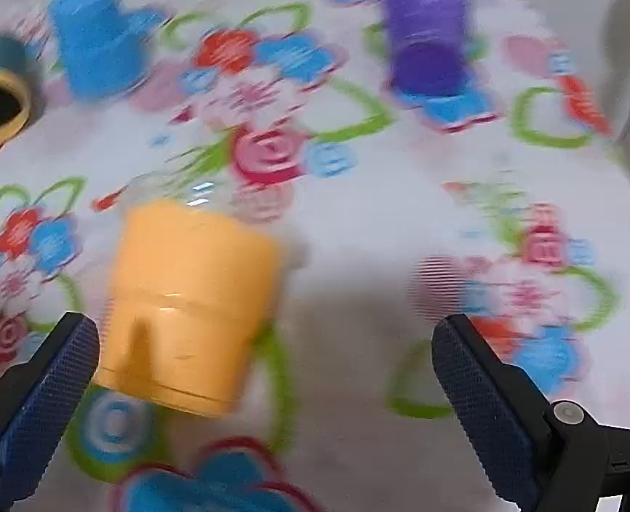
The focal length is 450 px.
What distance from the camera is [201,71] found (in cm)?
30.7

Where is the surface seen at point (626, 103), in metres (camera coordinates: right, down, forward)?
(0.664, -0.284, 0.730)

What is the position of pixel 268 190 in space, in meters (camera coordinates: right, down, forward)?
(-0.026, -0.036, 0.245)

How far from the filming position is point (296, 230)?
23.0 cm

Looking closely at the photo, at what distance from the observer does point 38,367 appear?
82 mm

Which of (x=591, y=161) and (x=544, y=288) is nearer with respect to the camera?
(x=544, y=288)

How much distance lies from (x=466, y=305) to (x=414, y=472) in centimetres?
8.1

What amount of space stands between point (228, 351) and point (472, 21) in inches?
13.30

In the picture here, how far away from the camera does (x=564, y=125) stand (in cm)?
26.4

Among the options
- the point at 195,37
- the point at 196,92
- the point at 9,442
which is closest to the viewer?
the point at 9,442

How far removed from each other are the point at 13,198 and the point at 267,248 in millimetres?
199

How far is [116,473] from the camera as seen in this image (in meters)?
0.166

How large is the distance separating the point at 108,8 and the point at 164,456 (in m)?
0.277

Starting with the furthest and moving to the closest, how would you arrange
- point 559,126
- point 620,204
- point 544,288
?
1. point 559,126
2. point 620,204
3. point 544,288

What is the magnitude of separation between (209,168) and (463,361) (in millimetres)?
198

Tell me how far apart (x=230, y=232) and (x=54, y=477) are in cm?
14.2

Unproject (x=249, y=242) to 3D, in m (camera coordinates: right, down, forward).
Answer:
(-0.025, -0.005, 0.172)

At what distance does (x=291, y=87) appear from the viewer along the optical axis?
0.291 meters

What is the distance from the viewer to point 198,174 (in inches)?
9.96

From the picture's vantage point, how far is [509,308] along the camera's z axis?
0.662ft

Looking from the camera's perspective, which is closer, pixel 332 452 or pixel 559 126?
pixel 332 452

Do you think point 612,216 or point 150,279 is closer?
point 150,279

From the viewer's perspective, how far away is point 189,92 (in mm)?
295
